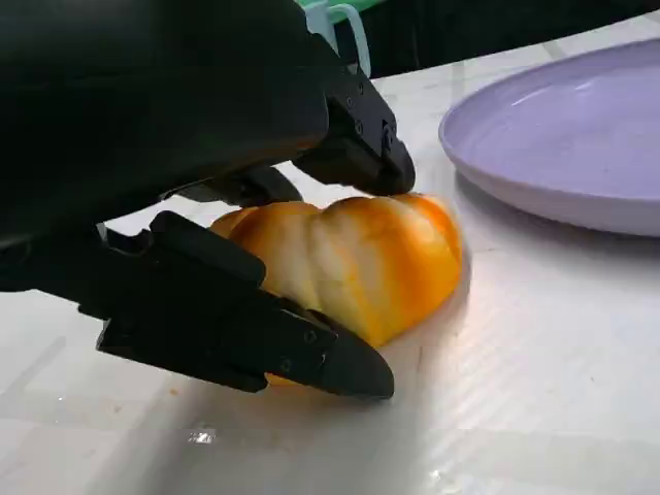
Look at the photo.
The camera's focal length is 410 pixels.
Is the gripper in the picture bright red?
No, it's black.
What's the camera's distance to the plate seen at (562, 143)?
216 mm
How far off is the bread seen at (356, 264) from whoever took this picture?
122 mm
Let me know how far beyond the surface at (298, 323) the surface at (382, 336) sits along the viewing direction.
33 mm
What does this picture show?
It shows a dark robotic hand gripping an orange and cream item that looks like a bread roll, with a light purple plate nearby on a pale tabletop.
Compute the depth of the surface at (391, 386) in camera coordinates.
116 mm
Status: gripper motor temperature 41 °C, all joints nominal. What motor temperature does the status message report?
41 °C
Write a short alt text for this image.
A black robotic gripper holds a bread-like item beside a lilac plate on a white surface.
